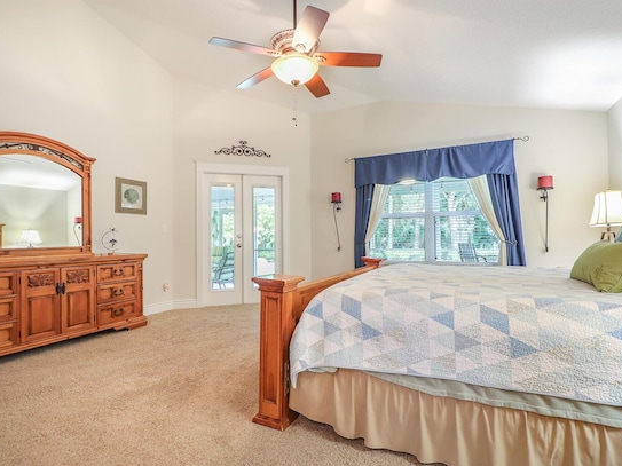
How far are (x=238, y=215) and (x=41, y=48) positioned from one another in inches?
109

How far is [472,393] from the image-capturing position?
4.36 ft

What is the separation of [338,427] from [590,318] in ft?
3.70

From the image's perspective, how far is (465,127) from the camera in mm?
4149

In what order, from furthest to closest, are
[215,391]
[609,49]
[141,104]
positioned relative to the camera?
1. [141,104]
2. [609,49]
3. [215,391]

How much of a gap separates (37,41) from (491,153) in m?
4.96

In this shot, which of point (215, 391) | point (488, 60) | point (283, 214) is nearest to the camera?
point (215, 391)

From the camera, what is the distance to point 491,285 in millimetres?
1764

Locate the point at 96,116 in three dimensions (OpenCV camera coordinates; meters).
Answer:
(-2.39, -1.30, 3.51)

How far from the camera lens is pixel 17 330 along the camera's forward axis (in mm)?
2494

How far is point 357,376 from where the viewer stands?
1.53m

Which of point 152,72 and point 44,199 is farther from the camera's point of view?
point 152,72

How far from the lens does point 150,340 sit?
3.04 metres

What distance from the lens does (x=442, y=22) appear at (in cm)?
254

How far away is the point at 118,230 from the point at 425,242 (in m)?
3.86

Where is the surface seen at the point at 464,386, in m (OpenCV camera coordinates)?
(0.62, 0.63, 1.34)

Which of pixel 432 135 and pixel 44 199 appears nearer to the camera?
pixel 44 199

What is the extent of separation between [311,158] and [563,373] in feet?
14.3

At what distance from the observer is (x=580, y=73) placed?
2.89 meters

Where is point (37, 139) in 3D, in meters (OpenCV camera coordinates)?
(-2.54, -0.87, 2.90)

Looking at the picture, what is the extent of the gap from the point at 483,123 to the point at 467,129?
0.18 meters

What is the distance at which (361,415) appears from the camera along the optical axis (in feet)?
4.99
